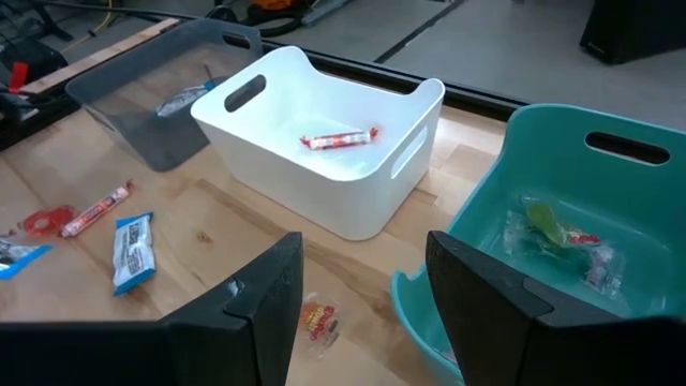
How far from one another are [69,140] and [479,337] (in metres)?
0.55

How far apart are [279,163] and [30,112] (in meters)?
0.45

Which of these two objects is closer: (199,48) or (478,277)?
(478,277)

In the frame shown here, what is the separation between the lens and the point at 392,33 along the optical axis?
7.936 ft

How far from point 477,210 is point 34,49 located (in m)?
2.06

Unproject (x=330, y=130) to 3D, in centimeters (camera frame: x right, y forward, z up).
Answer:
(-1.1, 38.5, 6.7)

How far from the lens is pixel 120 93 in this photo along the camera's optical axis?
46.8cm

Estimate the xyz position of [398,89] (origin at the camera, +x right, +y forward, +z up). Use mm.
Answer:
(69, 423, 123)

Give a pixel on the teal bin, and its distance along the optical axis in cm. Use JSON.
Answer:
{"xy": [600, 173], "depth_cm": 25.1}

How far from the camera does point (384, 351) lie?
0.741 feet

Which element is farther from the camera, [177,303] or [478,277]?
[177,303]

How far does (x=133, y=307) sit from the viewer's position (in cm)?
27.3

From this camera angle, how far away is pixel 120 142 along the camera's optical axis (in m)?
0.40

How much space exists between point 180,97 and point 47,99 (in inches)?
8.43

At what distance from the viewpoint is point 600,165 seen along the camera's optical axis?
0.25 meters

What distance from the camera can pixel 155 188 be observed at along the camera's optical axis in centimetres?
36.8

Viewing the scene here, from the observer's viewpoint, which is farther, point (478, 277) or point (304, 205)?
point (304, 205)

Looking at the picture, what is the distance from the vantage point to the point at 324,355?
23.0 cm
